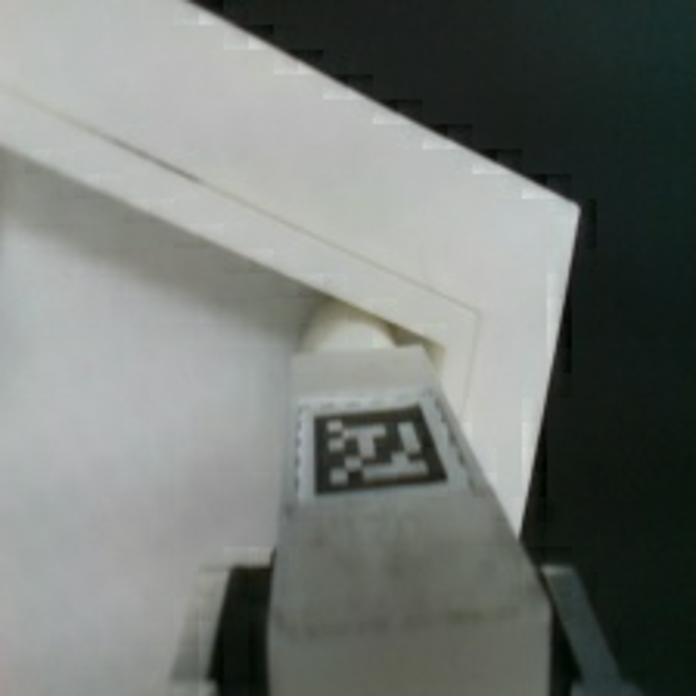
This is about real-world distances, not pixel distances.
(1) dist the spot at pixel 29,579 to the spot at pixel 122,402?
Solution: 4.3cm
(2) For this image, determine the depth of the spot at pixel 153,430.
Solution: 14.5cm
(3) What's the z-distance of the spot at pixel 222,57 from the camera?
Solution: 10.9cm
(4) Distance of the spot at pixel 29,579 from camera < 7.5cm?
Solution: No
